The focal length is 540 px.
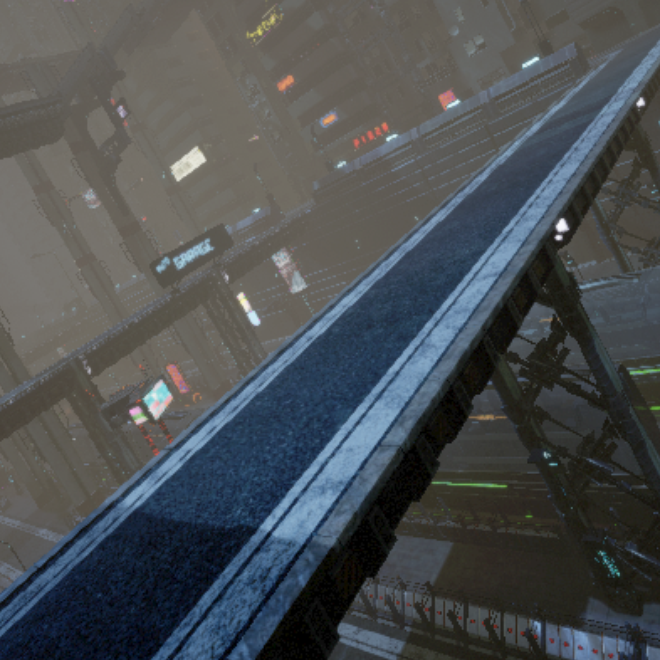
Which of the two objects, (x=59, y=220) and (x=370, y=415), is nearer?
(x=370, y=415)

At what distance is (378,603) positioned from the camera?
69.8 ft

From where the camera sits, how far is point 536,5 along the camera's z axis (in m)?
44.9

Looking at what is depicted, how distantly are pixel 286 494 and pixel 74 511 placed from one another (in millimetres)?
41988

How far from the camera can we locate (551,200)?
38.4 ft

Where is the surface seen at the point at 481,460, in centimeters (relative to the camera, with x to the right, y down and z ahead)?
(553, 476, 2225)

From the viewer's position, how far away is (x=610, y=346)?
2601 cm

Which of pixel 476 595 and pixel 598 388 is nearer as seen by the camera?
pixel 598 388

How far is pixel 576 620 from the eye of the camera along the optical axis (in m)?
18.0

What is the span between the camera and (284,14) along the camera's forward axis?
5141 cm

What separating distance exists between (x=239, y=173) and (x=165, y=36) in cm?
2056

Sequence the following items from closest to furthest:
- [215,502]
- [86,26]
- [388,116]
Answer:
[215,502], [388,116], [86,26]

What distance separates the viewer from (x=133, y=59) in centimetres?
6842

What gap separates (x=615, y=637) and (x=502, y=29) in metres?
45.5

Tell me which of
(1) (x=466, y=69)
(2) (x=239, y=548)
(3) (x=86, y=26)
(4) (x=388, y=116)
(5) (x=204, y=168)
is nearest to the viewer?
(2) (x=239, y=548)

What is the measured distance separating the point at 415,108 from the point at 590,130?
38.3 m

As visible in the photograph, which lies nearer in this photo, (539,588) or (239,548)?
(239,548)

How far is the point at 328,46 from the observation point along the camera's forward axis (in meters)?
51.0

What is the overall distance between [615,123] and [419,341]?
11.4m

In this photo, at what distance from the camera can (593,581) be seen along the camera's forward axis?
61.9ft

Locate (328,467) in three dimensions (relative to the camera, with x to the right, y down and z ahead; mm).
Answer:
(-60, 1475, 6248)

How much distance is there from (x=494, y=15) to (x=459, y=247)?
143 feet

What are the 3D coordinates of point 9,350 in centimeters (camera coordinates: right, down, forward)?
(-2498, 160, 3946)
